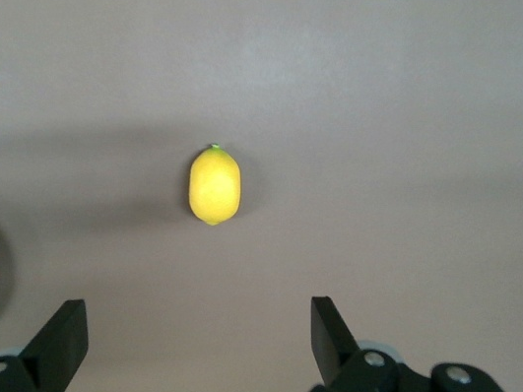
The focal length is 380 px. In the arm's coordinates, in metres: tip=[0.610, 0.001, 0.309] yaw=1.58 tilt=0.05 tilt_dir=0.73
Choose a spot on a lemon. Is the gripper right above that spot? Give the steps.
Lemon: at (215, 172)
Where the gripper would land: (204, 184)
Gap right in the picture ≈ 0.011 m
Gap up in the picture ≈ 0.013 m
Picture right, in the arm's axes = (cos(yaw), sin(yaw)) = (cos(1.58), sin(1.58)) = (-0.009, 1.000)
Picture up, in the arm's axes = (-sin(yaw), cos(yaw)) = (-1.000, -0.009)
Move = gap right × picture right + gap up × picture up = 0.011 × (-0.009, 1.000) + 0.013 × (-1.000, -0.009) = (-0.013, 0.011) m
Target = tip + move = (0.610, 0.001) + (-0.013, 0.011) = (0.597, 0.012) m
Distance to move = √((-0.013)² + 0.011²) = 0.017 m
Lined up (within 0.02 m)? 0.017 < 0.02, so yes
